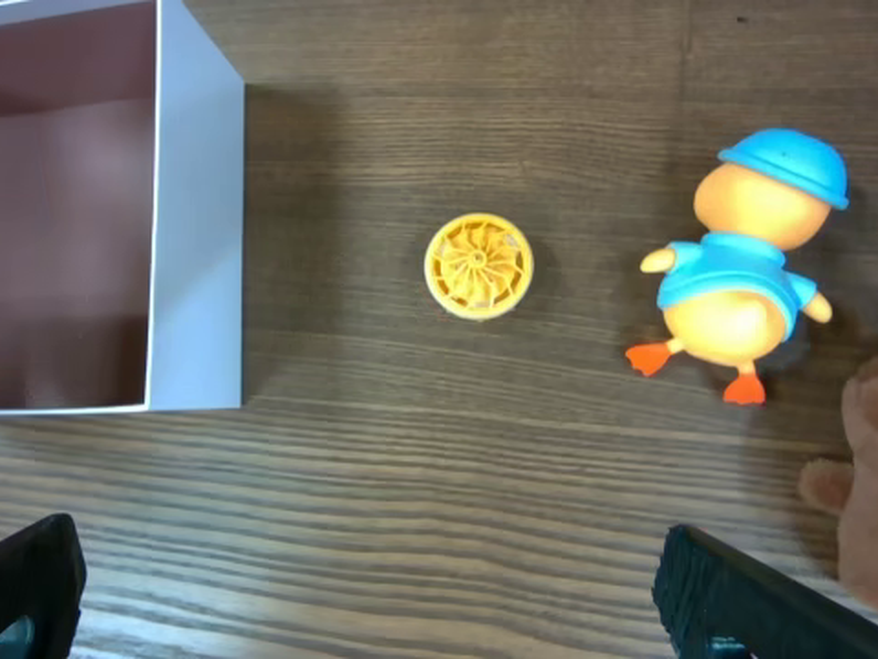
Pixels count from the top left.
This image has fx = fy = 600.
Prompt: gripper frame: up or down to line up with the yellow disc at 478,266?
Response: down

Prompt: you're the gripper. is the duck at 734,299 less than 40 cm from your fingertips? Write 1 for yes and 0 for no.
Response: 1

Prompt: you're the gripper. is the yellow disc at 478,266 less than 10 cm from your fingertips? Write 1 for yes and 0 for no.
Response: 0

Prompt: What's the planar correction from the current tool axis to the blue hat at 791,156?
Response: 16.8 cm to the right / 3.5 cm up

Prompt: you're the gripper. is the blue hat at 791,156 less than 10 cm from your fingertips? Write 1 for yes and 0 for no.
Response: 0

